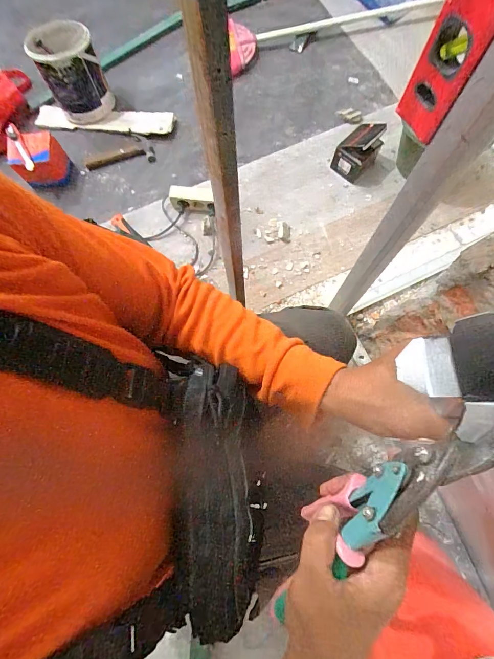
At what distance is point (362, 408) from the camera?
0.271 m

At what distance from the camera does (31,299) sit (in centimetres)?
20.9

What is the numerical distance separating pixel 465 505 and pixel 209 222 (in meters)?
0.922

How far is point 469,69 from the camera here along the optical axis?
0.299 m

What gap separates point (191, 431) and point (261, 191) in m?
0.896

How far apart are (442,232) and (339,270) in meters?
0.329

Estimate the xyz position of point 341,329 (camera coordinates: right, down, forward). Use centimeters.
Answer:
(18.6, 0.1, 64.6)

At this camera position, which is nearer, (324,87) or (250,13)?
(324,87)

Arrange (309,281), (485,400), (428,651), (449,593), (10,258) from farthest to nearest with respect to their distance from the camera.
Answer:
(309,281)
(449,593)
(428,651)
(10,258)
(485,400)

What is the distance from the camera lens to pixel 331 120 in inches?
42.74

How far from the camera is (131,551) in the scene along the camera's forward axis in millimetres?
248

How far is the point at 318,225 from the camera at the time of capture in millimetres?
1000

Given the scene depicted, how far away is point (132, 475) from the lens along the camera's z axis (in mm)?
263

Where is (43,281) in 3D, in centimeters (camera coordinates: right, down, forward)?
(-13.5, -3.2, 21.8)

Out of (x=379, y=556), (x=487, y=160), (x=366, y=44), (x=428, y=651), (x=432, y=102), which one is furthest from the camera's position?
(x=366, y=44)

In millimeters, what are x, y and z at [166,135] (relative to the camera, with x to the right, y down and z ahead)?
(-259, -627, 1067)

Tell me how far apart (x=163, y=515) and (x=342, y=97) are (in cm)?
135.7

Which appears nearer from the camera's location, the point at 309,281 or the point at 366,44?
the point at 309,281

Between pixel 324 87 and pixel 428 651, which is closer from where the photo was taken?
pixel 428 651

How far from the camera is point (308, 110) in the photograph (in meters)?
1.129

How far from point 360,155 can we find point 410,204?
0.613 m

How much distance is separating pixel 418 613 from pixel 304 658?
309 millimetres

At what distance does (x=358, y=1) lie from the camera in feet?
4.133
